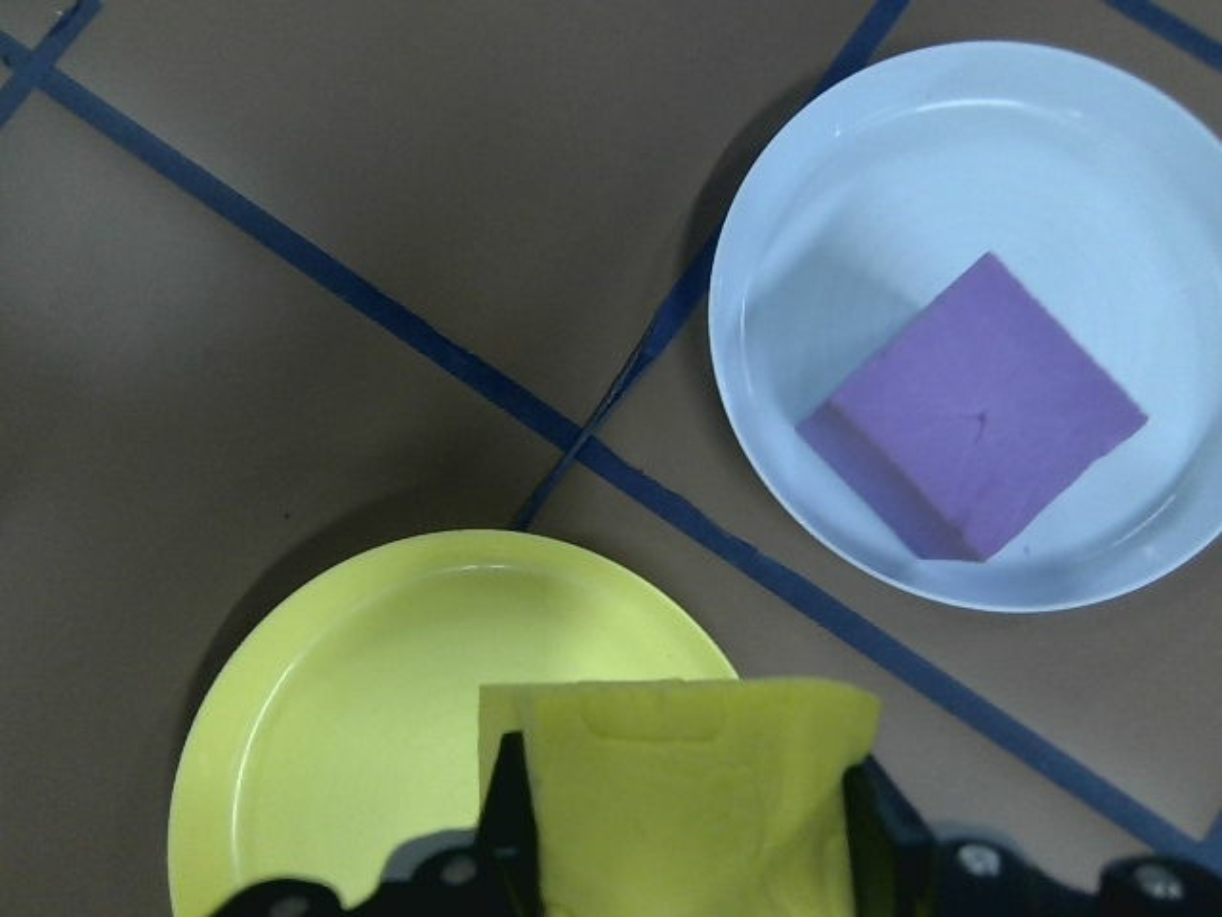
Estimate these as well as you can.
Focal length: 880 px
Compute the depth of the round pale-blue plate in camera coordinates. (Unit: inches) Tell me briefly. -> Somewhere near 11.8 inches.
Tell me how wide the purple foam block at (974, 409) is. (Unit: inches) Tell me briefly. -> The purple foam block at (974, 409): about 2.8 inches.
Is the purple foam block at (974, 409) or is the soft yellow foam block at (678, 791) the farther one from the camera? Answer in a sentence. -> I'd go with the purple foam block.
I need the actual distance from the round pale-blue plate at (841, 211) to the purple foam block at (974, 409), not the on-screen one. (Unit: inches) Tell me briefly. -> Straight line: 4.0 inches.
